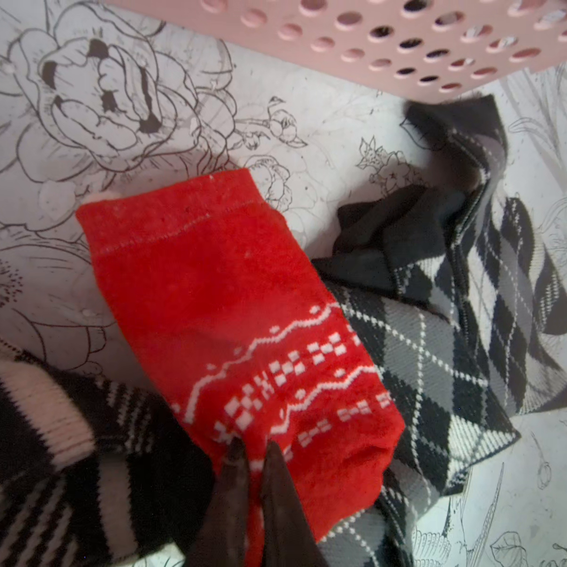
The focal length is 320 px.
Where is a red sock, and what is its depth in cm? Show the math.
Pixel: (251, 353)
Edges: (162, 189), (340, 519)
Apparent size = sqrt((340 - 162)^2 + (519 - 189)^2) = 375 px
Physical size ≈ 11.6 cm
Distance = focal length * physical size / apparent size = 320 * 11.6 / 375 = 9.9 cm
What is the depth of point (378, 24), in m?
0.11
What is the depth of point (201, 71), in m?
0.13
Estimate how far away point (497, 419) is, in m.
0.14
